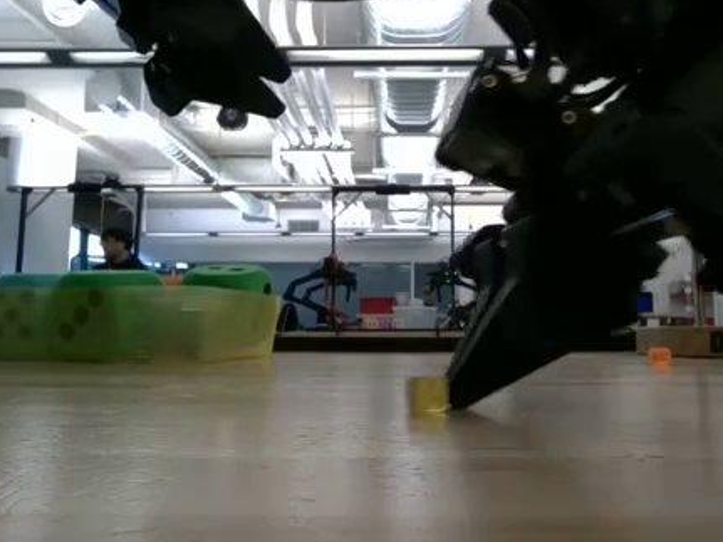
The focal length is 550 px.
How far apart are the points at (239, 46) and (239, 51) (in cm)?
0.3
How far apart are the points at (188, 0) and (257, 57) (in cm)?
4.5
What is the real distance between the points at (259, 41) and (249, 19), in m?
0.012
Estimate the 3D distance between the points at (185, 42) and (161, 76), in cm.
3.2
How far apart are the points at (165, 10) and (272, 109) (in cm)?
9.0
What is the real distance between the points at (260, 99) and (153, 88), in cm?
8.3
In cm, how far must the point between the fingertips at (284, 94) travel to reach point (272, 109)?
2.3
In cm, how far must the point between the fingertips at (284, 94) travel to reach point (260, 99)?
2.7
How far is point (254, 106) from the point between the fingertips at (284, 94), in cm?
2.9
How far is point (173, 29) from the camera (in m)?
0.297
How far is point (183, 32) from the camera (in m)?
0.297
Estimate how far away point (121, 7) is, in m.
0.309
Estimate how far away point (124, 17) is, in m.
0.317
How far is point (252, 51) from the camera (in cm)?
30.6
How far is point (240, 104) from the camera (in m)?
0.356
